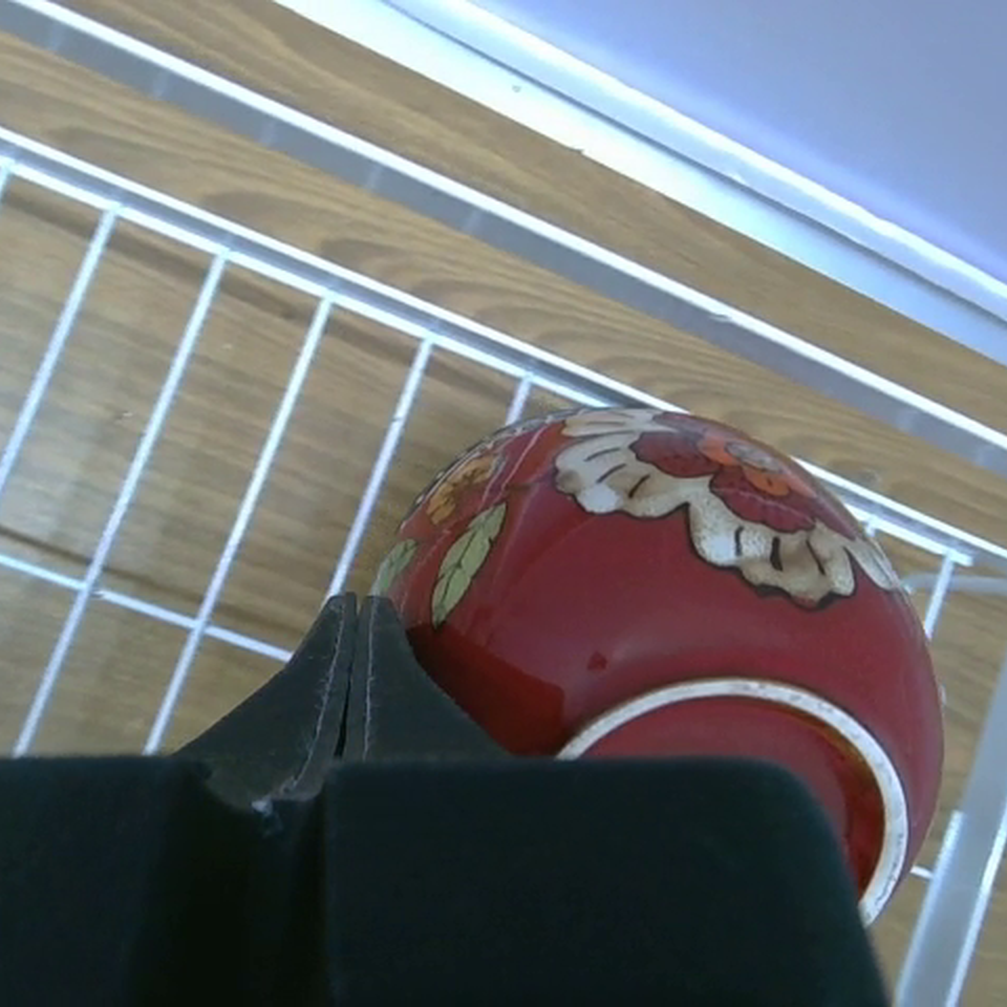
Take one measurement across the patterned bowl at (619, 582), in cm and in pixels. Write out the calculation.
True span ≈ 8.7 cm
Edges: (421, 495), (941, 740)
Span in the image = √((941 - 421)² + (740 - 495)²) = 575 px
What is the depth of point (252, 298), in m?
0.239
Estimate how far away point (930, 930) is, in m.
0.219
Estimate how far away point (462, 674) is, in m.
0.115
